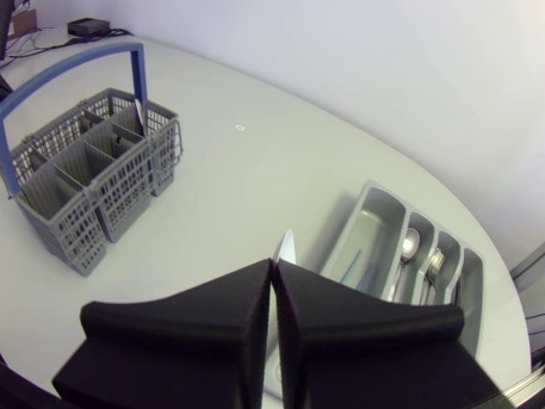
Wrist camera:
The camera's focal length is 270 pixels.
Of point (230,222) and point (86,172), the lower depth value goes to point (86,172).
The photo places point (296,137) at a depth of 577 mm.
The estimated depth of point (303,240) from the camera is 398 mm.
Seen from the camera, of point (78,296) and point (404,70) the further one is point (404,70).
